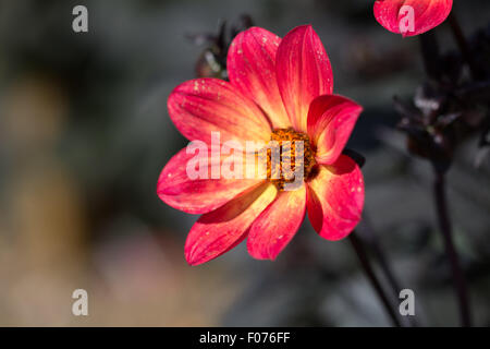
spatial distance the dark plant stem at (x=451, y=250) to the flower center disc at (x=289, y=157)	9 centimetres
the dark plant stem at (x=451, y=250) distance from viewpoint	35 centimetres
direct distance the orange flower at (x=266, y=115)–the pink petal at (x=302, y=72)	3 centimetres
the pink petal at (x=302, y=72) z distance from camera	29 centimetres
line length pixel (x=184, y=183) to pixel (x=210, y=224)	2 centimetres
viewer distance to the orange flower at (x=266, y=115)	32 centimetres
